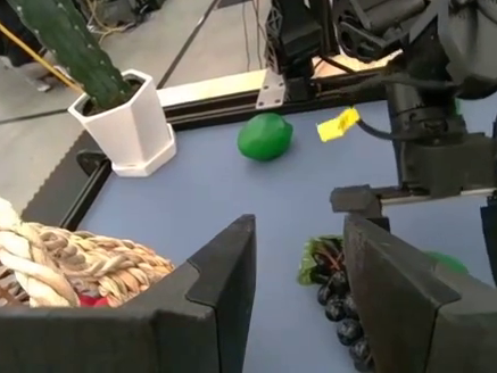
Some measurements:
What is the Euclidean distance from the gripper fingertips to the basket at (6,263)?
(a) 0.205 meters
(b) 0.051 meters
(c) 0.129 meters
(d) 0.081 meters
d
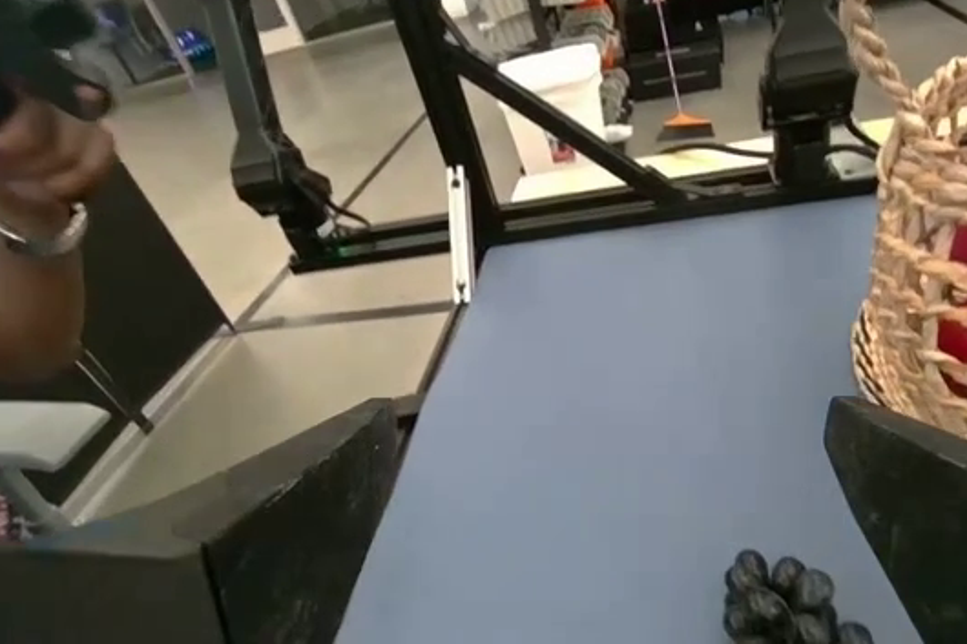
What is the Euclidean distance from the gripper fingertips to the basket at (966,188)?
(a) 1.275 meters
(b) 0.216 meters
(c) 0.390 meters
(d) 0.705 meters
b
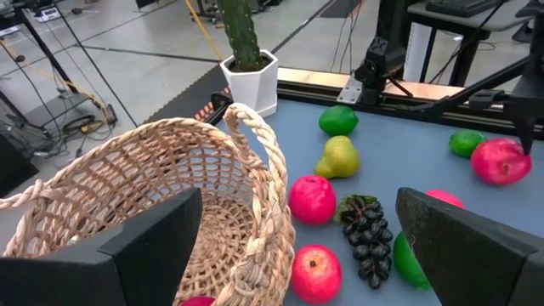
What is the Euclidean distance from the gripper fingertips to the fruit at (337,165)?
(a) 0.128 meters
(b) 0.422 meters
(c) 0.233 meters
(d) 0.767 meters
b
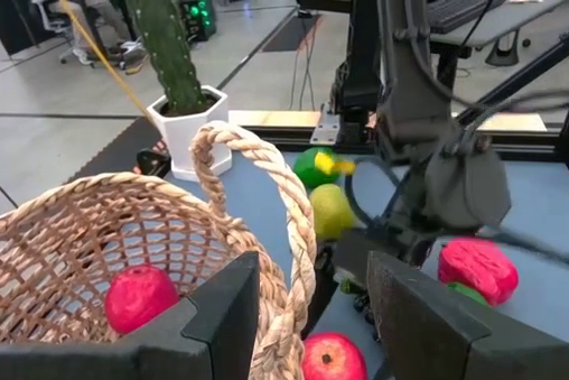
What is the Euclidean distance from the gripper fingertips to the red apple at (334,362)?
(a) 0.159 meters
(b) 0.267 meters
b
